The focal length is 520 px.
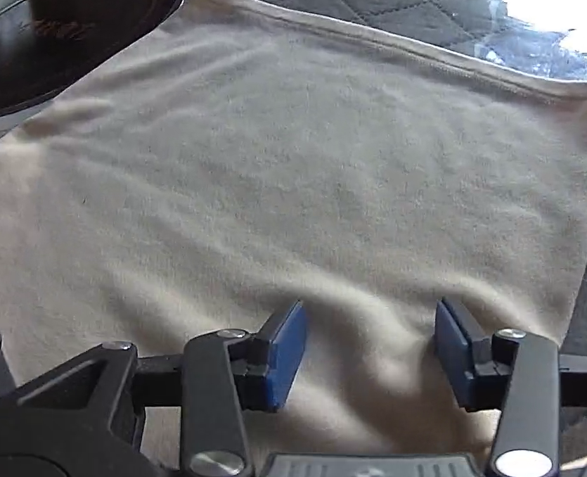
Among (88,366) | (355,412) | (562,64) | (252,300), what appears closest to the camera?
(88,366)

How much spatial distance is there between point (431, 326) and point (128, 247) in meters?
0.120

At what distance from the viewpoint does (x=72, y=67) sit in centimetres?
32.8

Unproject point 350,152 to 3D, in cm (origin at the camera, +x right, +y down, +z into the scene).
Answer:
(2.4, -3.7, 22.2)

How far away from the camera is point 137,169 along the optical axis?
23.4cm

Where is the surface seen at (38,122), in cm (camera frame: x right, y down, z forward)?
(-14.4, -6.0, 26.1)

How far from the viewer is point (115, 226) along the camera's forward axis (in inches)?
8.39

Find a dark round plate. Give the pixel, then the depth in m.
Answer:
(53, 36), 0.370 m

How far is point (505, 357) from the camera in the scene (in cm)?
9.8

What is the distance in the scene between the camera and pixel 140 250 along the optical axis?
8.00 inches

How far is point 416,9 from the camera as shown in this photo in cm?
31.7

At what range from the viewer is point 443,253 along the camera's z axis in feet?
0.599

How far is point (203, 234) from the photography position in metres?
0.205

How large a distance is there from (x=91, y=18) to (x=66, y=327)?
29.7 centimetres

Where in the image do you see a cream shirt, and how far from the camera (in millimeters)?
(257, 177), 220 millimeters

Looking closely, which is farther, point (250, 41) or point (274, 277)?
point (250, 41)

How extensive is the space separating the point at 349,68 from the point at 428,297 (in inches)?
5.70

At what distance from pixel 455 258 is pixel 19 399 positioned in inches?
5.87

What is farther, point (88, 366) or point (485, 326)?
point (485, 326)
